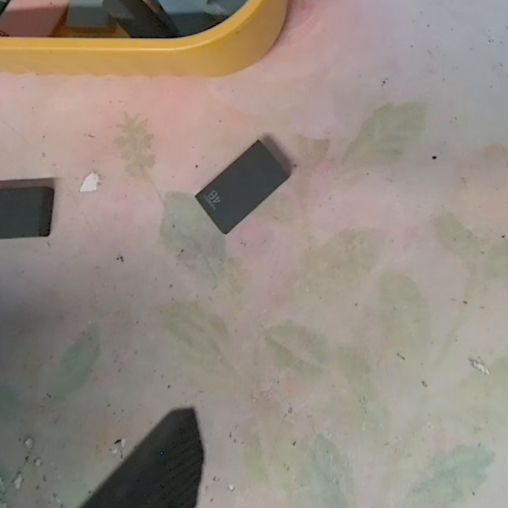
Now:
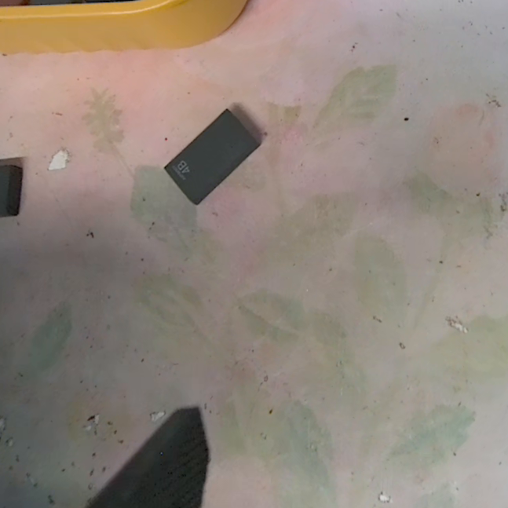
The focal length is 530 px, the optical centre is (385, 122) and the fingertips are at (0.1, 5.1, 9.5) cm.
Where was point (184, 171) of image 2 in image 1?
[214, 201]
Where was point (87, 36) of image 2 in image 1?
[123, 63]
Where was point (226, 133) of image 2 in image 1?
[257, 164]
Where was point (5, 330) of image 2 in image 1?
[34, 350]
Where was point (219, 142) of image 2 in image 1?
[249, 172]
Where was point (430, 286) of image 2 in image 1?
[454, 325]
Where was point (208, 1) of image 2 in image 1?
[246, 37]
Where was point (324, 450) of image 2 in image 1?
[346, 483]
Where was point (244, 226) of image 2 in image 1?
[272, 257]
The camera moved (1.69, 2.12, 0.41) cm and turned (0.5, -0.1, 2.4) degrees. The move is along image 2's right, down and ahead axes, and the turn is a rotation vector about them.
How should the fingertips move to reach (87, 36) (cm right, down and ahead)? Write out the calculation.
In image 1: (123, 63)
Lens distortion: small
Corrected for the turn = (123, 63) rotated by (-0.5, 0.1, -2.4) degrees = (122, 79)
Disparity in y = 79 − 36 = 43 px
Pixels from centre = 79 − 122 = -43 px
Depth = (focal length × move down − pixels from centre × move ahead) ÷ disparity = (530 × 2.12 − (-43) × 0.41) ÷ 43 = (1123.6 − (-17.63)) ÷ 43 = 1141.23 ÷ 43 = 26.5 cm
Right of the camera ≈ -14.9 cm
Down from the camera ≈ -4.0 cm
Offset = (right, down, depth) − fingertips = (-14.9, -4.0, 26.5) − (0.1, 5.1, 9.5) = (-15.0, -9.1, 17.0) cm
Between the fingers? no
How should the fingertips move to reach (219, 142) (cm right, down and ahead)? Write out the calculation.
In image 1: (249, 172)
Lens distortion: small
Corrected for the turn = (249, 172) rotated by (-0.5, 0.1, -2.4) degrees = (252, 182)
Disparity in y = 182 − 142 = 40 px
Pixels from centre = 182 − 122 = 60 px
Depth = (focal length × move down − pixels from centre × move ahead) ÷ disparity = (530 × 2.12 − 60 × 0.41) ÷ 40 = (1123.6 − 24.6) ÷ 40 = 1099 ÷ 40 = 27.5 cm
Right of the camera = (x − centre x) × depth ÷ focal length = (219 − 385) × 27.5 ÷ 530 = -8.6 cm
Down from the camera = (y − centre y) × depth ÷ focal length = (142 − 122) × 27.5 ÷ 530 = 1.0 cm
Offset = (right, down, depth) − fingertips = (-8.6, 1.0, 27.5) − (0.1, 5.1, 9.5) = (-8.7, -4.1, 18.0) cm
Between the fingers? no
